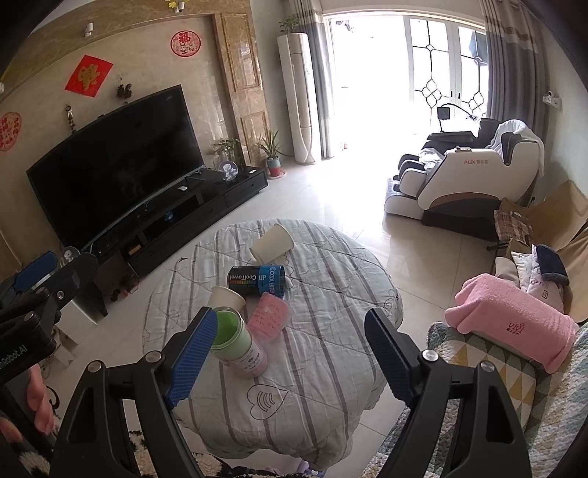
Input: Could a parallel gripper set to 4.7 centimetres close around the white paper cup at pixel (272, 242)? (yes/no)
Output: no
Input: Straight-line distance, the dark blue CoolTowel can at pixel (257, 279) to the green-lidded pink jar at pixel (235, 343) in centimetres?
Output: 17.9
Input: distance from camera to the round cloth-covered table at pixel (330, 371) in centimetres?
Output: 33.3
